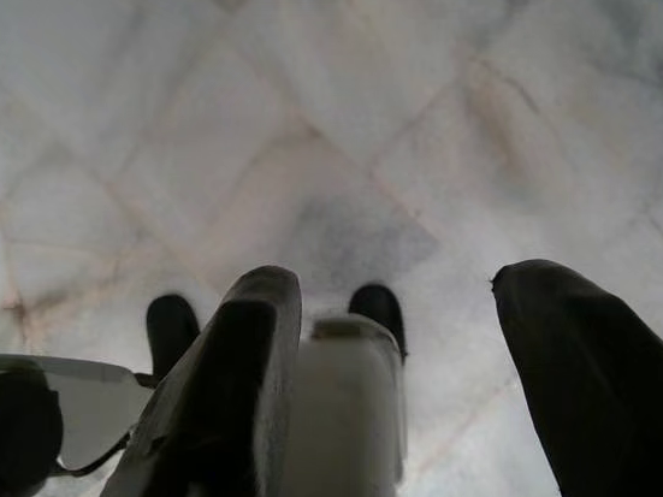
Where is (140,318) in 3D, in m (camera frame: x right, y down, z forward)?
(-0.265, 0.096, 0.663)

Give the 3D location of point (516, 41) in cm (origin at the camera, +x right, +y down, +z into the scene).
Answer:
(23.4, -26.1, 59.5)

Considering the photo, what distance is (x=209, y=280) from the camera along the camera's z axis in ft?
2.134

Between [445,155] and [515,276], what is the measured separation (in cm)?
54.3

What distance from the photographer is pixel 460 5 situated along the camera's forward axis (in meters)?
0.599

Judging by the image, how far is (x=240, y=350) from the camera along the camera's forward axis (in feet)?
0.205

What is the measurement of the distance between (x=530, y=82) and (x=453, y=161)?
137 millimetres

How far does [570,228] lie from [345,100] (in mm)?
329

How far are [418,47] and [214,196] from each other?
330 mm

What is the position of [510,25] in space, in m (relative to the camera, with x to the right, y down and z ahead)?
(0.226, -0.281, 0.594)

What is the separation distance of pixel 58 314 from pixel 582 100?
761 mm

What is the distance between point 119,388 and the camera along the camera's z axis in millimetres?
404

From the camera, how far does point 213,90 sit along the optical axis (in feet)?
2.093

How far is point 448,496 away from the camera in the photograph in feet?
2.043

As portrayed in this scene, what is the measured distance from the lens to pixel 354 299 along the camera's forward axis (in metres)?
0.628

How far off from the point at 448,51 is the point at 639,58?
0.233 metres

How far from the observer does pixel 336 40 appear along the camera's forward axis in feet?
2.023

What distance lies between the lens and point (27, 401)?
1.050 feet
